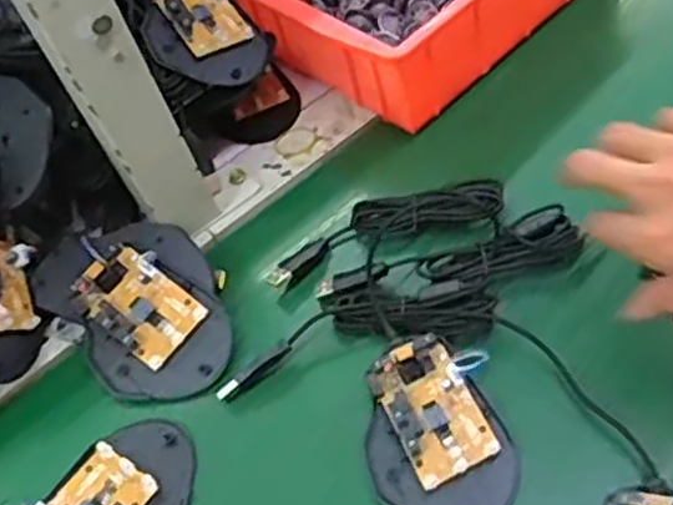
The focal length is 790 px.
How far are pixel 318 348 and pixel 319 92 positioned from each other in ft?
0.73

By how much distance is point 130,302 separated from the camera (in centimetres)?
49.7

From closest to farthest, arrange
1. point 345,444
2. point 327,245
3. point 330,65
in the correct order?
point 345,444 < point 327,245 < point 330,65

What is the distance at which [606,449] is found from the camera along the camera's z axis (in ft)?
1.36

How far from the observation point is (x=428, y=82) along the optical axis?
1.755ft

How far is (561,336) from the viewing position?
0.45m

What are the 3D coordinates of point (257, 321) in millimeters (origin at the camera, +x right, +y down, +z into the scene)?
(-46, 41, 505)

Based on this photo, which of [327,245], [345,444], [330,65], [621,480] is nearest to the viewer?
[621,480]

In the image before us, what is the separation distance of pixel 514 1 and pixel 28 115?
334mm

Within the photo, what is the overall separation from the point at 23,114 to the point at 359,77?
0.21 meters

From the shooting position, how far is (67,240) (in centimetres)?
53.7

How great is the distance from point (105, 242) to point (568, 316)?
0.952 feet

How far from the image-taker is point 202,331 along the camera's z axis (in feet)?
1.62

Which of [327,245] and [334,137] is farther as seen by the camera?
[334,137]

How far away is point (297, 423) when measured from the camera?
471 millimetres

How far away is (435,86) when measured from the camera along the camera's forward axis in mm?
544

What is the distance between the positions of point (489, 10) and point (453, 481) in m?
0.32

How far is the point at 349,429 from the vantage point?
0.47m

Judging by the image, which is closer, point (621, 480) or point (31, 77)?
point (621, 480)

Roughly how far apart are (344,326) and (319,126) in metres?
0.18

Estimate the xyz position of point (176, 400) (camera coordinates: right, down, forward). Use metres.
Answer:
(-0.088, 0.082, 0.477)

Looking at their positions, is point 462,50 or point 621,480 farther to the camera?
point 462,50

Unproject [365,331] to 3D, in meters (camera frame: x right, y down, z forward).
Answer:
(0.019, 0.045, 0.474)
